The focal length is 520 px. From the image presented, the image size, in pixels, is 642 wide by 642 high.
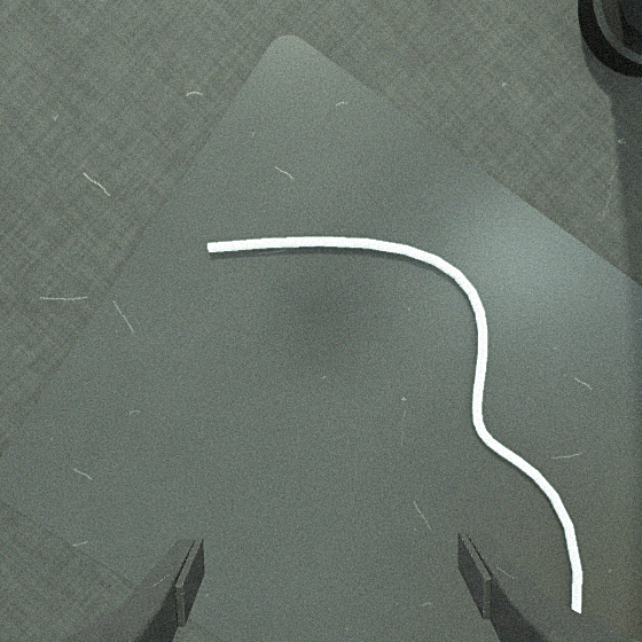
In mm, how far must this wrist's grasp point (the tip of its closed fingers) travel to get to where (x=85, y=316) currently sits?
269

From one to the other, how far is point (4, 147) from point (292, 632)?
394 mm

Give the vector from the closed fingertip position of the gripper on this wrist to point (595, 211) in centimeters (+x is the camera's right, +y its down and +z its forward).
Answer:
(18.3, -14.5, 19.6)

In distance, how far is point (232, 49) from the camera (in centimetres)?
34.0

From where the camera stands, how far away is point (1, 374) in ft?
1.183

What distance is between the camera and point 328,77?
34.1 cm

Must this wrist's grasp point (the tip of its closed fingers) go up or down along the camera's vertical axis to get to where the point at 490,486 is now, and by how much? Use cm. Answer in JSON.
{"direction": "down", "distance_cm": 4.8}

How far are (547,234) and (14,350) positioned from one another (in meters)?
0.374

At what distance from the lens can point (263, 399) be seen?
0.363 m

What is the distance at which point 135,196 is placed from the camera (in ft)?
1.146

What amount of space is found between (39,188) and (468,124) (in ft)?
0.951

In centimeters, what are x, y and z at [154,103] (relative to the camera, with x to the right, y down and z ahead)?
(-11.0, -14.3, 34.3)

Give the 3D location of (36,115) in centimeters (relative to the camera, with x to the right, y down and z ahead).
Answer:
(-18.8, -13.6, 34.3)

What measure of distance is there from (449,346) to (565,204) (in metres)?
0.124

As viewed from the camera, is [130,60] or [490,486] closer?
[130,60]

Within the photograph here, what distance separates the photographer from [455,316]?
0.358 metres

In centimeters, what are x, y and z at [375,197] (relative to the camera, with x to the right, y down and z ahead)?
(3.7, -8.3, 34.9)

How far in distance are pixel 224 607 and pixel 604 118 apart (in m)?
0.431

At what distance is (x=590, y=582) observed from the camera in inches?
14.91

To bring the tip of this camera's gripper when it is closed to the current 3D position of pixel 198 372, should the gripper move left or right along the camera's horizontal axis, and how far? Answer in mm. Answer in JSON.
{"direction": "left", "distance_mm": 88}

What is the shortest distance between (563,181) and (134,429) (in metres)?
0.340

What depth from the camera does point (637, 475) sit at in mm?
371

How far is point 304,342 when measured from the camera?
0.359 m
